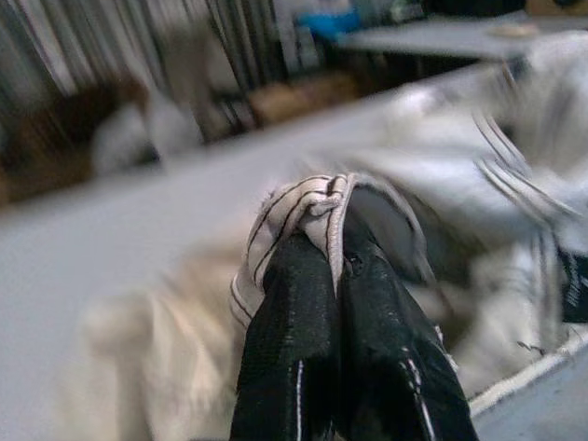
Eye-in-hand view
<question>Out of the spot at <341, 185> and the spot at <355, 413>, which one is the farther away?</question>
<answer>The spot at <341, 185></answer>
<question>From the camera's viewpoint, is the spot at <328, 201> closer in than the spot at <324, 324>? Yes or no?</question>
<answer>No</answer>
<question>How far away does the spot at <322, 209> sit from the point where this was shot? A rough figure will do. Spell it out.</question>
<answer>Nine centimetres</answer>
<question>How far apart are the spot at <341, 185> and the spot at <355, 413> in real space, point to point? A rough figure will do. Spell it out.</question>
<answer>Five centimetres</answer>
